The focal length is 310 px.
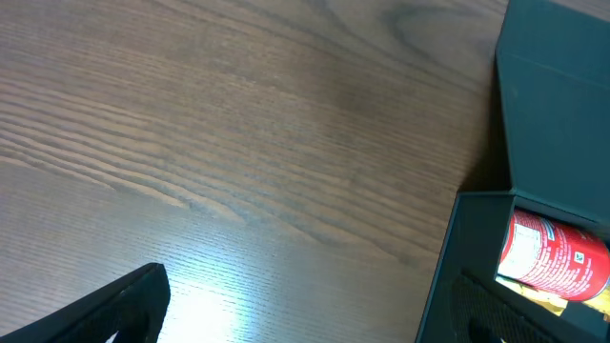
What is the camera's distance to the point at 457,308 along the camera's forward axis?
92mm

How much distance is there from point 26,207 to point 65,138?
0.076 m

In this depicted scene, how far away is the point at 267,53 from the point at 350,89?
0.312 ft

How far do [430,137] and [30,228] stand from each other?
415 mm

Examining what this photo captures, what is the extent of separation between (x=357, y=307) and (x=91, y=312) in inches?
11.40

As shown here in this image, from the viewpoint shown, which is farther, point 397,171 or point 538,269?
point 397,171

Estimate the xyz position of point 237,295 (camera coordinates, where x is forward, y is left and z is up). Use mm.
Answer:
(308, 69, -124)

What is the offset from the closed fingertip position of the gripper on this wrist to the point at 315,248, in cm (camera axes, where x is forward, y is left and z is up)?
(22.0, -1.0, -4.4)

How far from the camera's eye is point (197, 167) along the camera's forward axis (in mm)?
314

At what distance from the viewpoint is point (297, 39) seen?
1.079 feet

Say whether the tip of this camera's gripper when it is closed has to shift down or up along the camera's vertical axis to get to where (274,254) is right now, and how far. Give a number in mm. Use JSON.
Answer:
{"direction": "down", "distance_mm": 50}

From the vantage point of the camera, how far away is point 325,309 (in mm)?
312

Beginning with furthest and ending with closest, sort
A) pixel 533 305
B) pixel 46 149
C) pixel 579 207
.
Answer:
pixel 46 149 → pixel 579 207 → pixel 533 305

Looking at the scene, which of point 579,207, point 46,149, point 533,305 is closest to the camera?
point 533,305

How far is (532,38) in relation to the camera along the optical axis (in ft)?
1.131

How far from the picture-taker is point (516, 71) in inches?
12.88

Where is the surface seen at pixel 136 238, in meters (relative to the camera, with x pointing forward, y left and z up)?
(0.306, 0.169, -0.066)

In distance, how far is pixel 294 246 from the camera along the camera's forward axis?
1.032 feet

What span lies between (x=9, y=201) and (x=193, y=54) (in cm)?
23.1

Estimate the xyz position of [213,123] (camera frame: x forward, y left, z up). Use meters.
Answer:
(0.318, 0.096, 0.050)

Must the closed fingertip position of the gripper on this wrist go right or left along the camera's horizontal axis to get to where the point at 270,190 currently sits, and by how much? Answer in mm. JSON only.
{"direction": "left", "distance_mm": 37}

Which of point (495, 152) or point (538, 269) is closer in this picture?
point (538, 269)

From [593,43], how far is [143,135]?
504 mm

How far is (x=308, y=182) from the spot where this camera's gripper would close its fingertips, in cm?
22.5

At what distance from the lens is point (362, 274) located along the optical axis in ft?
1.040

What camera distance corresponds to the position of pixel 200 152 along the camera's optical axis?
315 millimetres

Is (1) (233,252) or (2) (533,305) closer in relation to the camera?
(2) (533,305)
